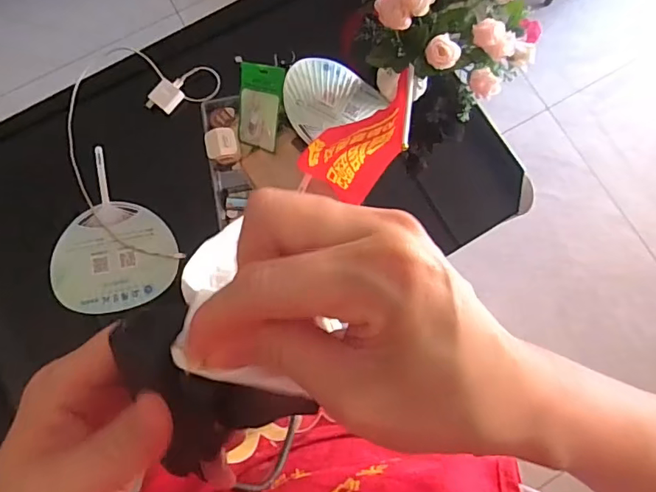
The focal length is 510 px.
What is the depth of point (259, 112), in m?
0.94
